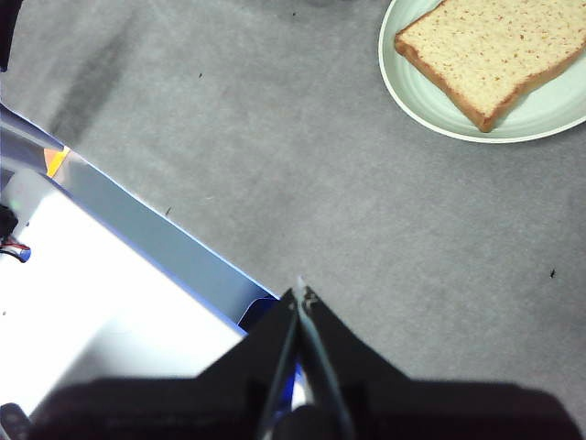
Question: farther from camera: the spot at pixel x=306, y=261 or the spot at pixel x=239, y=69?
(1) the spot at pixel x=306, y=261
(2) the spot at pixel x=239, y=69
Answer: 2

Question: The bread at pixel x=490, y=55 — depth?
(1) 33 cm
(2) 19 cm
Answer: 1

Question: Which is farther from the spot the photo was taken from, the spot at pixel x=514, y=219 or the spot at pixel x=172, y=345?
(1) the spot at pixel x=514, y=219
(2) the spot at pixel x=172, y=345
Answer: 2

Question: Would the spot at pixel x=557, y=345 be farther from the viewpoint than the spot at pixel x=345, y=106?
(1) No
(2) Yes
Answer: 1

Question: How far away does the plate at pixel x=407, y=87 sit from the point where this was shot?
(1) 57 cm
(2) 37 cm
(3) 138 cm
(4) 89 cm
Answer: 2

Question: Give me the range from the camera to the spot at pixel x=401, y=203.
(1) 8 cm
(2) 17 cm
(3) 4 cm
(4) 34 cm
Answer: 4

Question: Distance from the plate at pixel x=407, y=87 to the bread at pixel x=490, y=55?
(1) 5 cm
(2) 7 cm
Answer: 2

